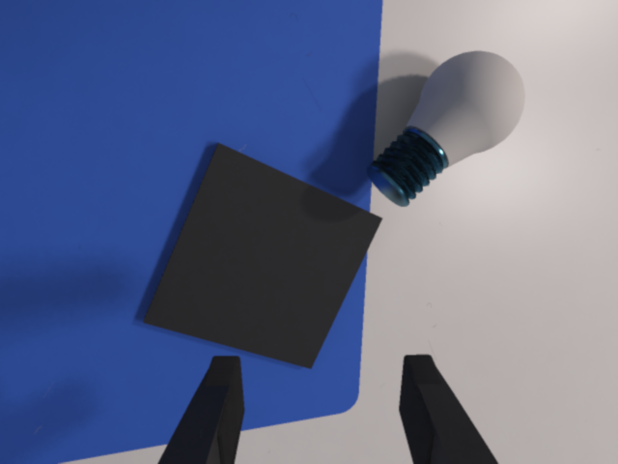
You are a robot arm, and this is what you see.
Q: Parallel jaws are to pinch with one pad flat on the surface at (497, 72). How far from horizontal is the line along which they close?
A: roughly 60 deg
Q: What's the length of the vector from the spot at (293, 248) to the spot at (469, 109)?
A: roughly 9.8 centimeters
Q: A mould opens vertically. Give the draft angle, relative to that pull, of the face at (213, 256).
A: roughly 90 deg
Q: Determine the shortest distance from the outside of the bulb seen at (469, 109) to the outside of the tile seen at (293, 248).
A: roughly 1.2 centimeters
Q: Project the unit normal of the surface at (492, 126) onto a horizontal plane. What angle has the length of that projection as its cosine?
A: roughly 63 deg
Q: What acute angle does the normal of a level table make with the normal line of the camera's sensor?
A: roughly 21 deg
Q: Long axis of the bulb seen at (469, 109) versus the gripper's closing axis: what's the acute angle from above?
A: roughly 42 deg
